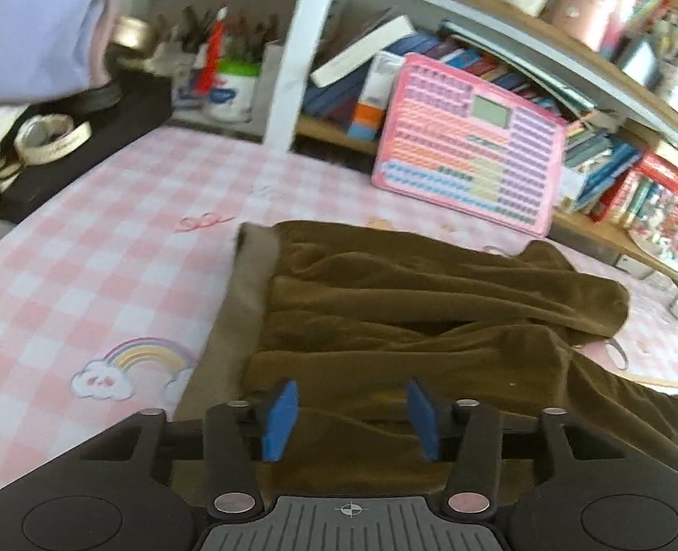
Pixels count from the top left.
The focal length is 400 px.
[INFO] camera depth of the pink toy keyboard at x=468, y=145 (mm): 565
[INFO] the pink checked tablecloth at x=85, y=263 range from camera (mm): 282
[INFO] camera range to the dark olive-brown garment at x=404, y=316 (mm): 290
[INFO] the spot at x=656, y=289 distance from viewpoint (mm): 657
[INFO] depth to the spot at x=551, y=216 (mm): 609
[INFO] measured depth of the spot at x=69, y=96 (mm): 384
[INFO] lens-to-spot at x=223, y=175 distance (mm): 466
